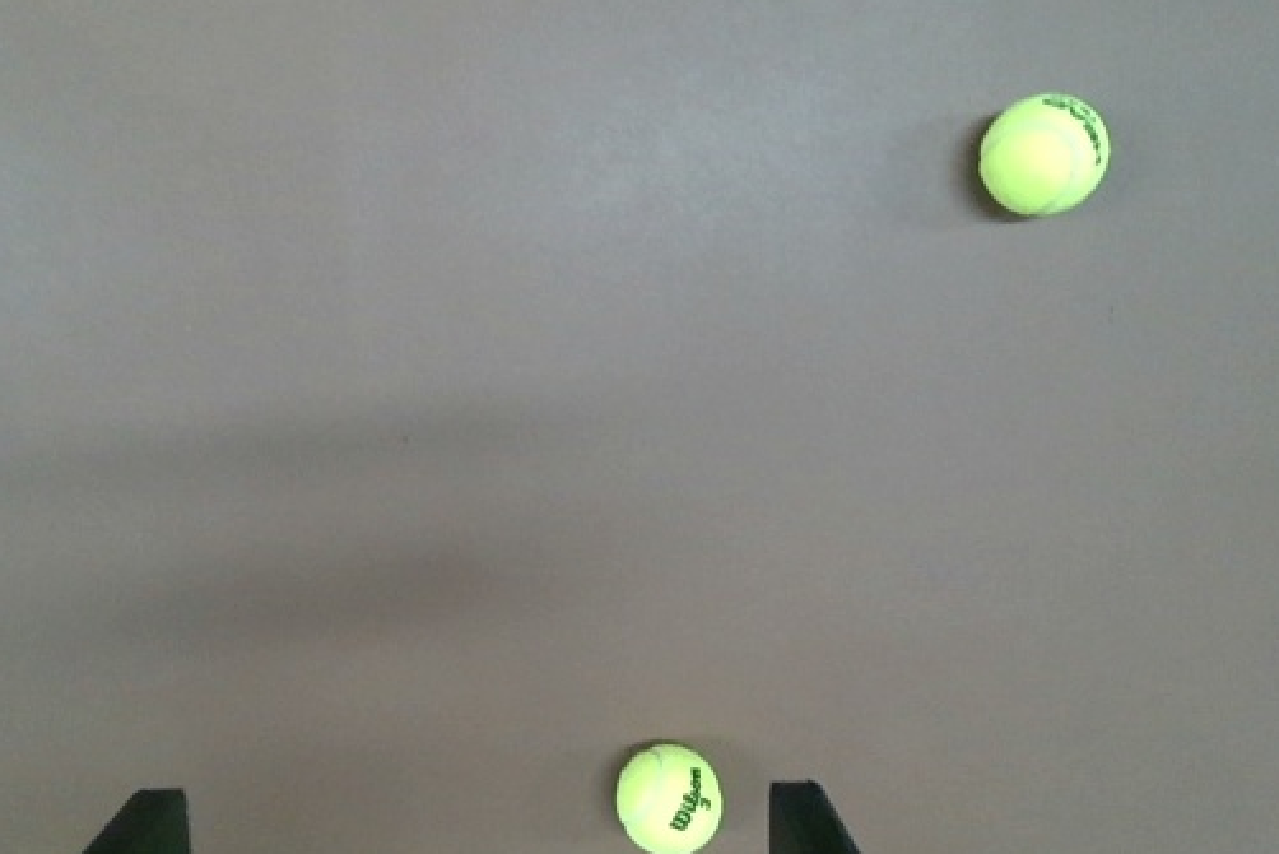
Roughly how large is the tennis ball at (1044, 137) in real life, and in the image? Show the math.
Actual size ≈ 6.5 cm
Endpoints: (1044, 95), (1044, 215)
Size in the image = 215 - 95 = 120 px
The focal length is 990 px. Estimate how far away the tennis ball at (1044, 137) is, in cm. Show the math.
Depth = focal length · actual size / size in the image = 990 · 6.5 / 120 = 53.6 cm
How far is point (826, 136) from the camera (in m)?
0.593
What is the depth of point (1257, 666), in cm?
64.9
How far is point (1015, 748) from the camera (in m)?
0.664
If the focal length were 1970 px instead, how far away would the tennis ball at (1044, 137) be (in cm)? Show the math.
Depth = focal length · actual size / size in the image = 1970 · 6.5 / 120 = 106.7 cm
